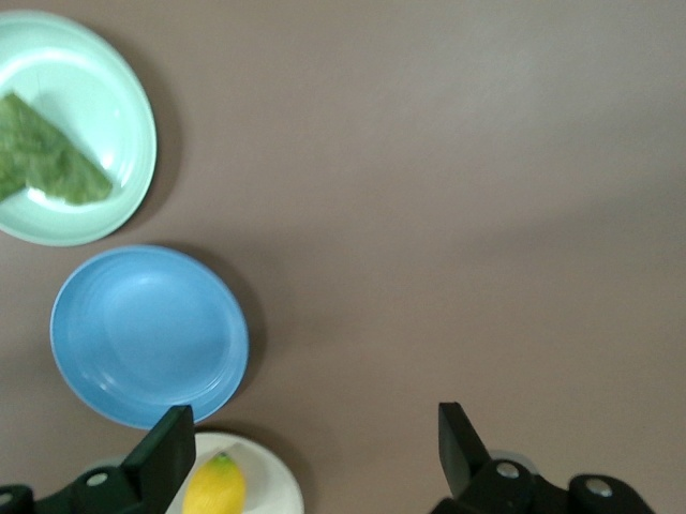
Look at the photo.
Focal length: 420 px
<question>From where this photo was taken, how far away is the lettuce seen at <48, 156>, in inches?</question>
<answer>about 14.8in</answer>
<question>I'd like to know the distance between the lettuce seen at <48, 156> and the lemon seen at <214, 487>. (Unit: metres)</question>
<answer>about 0.364m</answer>
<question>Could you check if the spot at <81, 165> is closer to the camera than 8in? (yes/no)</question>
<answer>no</answer>
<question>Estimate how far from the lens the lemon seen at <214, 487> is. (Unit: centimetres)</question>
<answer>about 43.2cm</answer>
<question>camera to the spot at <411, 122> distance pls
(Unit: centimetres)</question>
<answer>about 39.6cm</answer>
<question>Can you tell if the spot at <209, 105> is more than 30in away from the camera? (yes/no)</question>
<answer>no</answer>
